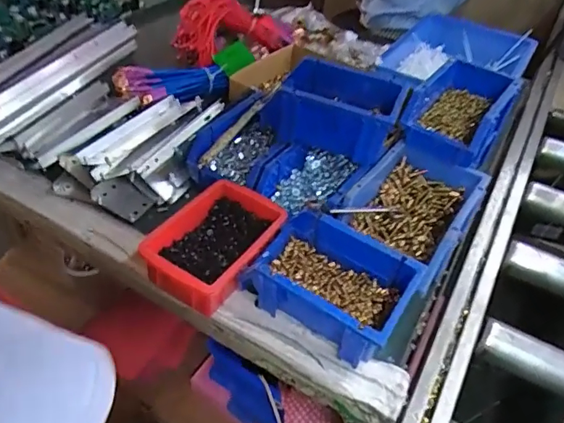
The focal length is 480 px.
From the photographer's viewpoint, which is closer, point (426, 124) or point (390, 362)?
point (390, 362)

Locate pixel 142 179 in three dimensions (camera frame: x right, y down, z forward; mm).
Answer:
(-171, -40, 585)

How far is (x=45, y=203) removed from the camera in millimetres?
578

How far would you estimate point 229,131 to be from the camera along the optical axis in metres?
0.625

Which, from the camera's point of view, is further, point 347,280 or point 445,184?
point 445,184

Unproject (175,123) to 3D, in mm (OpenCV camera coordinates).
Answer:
(-145, -120, 651)

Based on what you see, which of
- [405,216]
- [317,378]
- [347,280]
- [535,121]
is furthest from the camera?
[535,121]

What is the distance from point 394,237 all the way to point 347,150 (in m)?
0.125

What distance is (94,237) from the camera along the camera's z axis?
547 mm

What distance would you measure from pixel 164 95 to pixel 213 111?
9.8 centimetres

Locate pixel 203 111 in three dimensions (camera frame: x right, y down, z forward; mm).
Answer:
(-109, -138, 658)

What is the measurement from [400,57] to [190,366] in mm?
638

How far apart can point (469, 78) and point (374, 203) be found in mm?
257

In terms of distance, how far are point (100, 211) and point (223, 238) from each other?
162 millimetres

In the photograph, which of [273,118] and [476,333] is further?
[273,118]

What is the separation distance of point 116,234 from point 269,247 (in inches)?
7.44

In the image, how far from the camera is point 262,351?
1.555ft

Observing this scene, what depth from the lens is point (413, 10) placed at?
3.794 ft

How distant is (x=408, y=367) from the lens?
0.472 meters

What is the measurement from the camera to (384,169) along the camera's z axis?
0.579 meters

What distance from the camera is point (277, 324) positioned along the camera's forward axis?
19.23 inches

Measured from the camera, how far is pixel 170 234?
51.1 cm

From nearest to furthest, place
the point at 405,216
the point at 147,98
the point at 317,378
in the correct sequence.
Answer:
the point at 317,378
the point at 405,216
the point at 147,98
